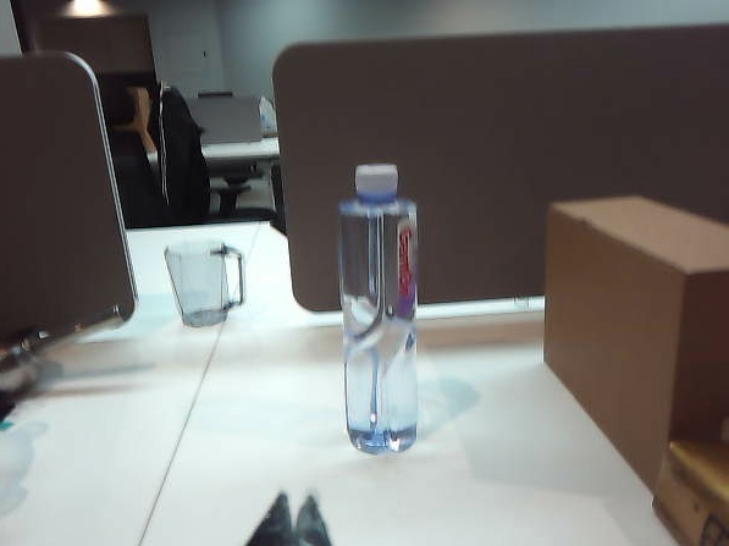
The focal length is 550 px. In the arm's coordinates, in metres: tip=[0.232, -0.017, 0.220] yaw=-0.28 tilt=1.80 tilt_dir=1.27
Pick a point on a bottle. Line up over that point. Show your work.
Bottle: pixel (377, 225)
Where the gripper would land: below the picture
Error right in the picture ≈ 0.028 m
Error up in the picture ≈ 0.330 m
Picture right, in the arm's axes = (cos(yaw), sin(yaw)) = (cos(-0.28), sin(-0.28)) = (0.961, -0.276)
Picture up, in the arm's axes = (-sin(yaw), cos(yaw)) = (0.276, 0.961)
Move = error right * picture right + error up * picture up = 0.028 * (0.961, -0.276) + 0.330 * (0.276, 0.961) = (0.118, 0.309) m
Target = tip + move = (0.232, -0.017) + (0.118, 0.309) = (0.350, 0.292) m
Distance to move = sqrt(0.118^2 + 0.309^2) = 0.331 m
Lined up to begin with (within 0.02 m)? 0.331 >= 0.02, so no
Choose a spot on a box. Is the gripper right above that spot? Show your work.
Box: pixel (638, 268)
Where the gripper would land: below the picture
Error right in the picture ≈ 0.213 m
Error up in the picture ≈ 0.314 m
Picture right, in the arm's axes = (cos(yaw), sin(yaw)) = (cos(-0.28), sin(-0.28)) = (0.961, -0.276)
Picture up, in the arm's axes = (-sin(yaw), cos(yaw)) = (0.276, 0.961)
Move = error right * picture right + error up * picture up = 0.213 * (0.961, -0.276) + 0.314 * (0.276, 0.961) = (0.291, 0.243) m
Target = tip + move = (0.232, -0.017) + (0.291, 0.243) = (0.523, 0.226) m
Distance to move = sqrt(0.291^2 + 0.243^2) = 0.379 m
Lined up (within 0.02 m)? 0.379 >= 0.02, so no
